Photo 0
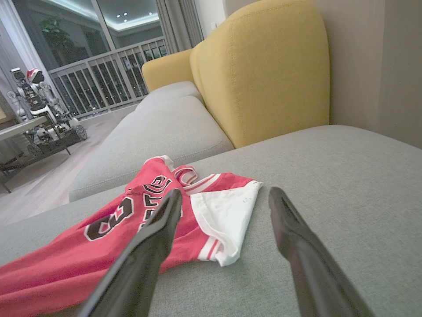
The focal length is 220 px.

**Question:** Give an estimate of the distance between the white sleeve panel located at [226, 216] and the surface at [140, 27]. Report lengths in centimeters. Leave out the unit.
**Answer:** 421.8

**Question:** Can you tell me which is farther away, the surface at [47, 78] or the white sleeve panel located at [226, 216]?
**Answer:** surface at [47, 78]

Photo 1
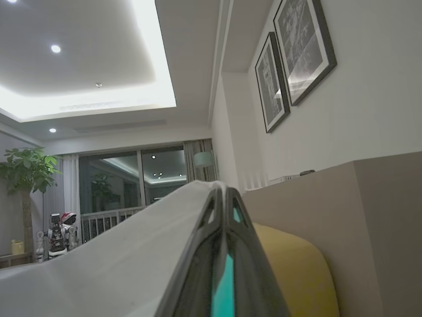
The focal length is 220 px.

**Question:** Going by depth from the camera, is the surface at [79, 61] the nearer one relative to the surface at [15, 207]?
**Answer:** Yes

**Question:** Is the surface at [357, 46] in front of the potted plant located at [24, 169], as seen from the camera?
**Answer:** Yes

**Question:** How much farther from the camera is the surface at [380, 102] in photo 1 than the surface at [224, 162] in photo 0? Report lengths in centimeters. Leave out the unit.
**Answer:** 26.3

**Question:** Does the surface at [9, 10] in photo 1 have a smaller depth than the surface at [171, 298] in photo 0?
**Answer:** No

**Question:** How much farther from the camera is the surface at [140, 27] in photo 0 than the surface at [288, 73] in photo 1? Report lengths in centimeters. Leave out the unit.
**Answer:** 235.5

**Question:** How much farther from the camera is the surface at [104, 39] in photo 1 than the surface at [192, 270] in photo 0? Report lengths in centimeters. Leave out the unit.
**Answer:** 196.8

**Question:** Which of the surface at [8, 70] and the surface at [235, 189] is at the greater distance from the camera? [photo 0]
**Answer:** surface at [8, 70]

